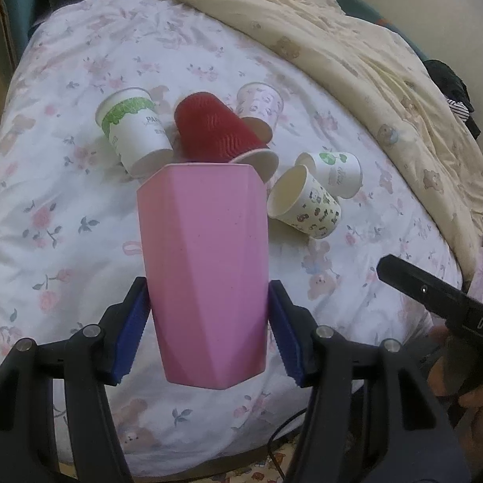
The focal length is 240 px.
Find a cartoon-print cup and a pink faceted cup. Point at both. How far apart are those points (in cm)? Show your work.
Cartoon-print cup: at (305, 204), depth ~ 23.5 cm
Pink faceted cup: at (206, 273), depth ~ 9.1 cm
Offset across the image ~ 10.7 cm
Depth offset = 23.5 - 9.1 = 14.4 cm
Straight-line distance = sqrt(offset across the image**2 + depth offset**2) = sqrt(10.7**2 + 14.4**2) = 17.9 cm
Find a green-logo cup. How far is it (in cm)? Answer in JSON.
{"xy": [334, 168], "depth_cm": 27.6}
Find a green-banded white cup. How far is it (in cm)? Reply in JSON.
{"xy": [134, 126], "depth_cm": 21.7}
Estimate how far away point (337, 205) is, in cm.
25.6
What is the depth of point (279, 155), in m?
0.332
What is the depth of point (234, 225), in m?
0.095
